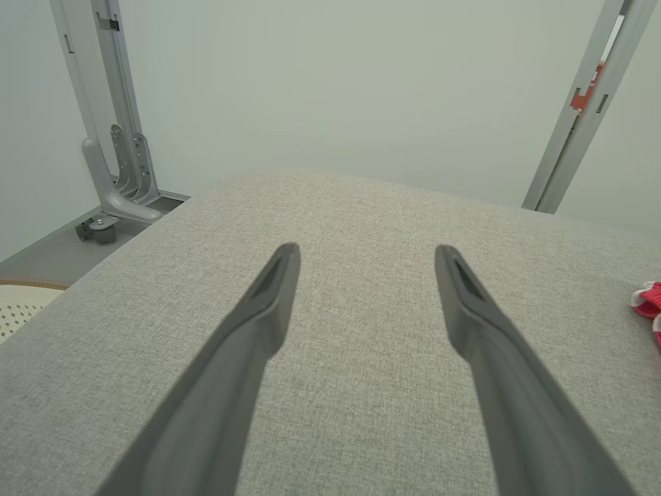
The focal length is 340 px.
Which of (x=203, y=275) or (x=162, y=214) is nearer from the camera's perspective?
(x=203, y=275)

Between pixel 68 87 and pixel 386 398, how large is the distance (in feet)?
3.003

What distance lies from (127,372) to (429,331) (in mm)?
204

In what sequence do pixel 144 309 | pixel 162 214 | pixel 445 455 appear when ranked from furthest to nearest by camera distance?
pixel 162 214, pixel 144 309, pixel 445 455

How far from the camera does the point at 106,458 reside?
183mm

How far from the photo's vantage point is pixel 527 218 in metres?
0.411

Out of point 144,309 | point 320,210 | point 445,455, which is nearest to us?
point 445,455

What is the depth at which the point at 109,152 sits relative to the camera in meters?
0.972

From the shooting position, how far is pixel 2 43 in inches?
23.64

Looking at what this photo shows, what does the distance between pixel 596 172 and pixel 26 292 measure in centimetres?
109.1

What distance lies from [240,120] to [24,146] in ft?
1.416

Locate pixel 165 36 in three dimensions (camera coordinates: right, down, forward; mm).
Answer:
(-370, -477, 754)

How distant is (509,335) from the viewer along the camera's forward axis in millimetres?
71

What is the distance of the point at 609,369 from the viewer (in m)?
0.224

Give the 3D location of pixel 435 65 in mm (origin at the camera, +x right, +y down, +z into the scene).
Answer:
(206, -358, 631)

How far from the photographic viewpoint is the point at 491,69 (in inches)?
23.80

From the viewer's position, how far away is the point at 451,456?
18.4 cm

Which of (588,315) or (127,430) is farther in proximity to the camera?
(588,315)

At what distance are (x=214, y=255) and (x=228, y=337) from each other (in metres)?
0.255

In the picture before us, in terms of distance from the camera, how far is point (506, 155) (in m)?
0.679

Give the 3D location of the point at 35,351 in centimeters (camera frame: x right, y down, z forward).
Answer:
(-20.0, 7.0, 23.7)

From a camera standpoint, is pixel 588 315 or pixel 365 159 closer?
pixel 588 315

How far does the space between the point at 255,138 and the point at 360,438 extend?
77.0 cm
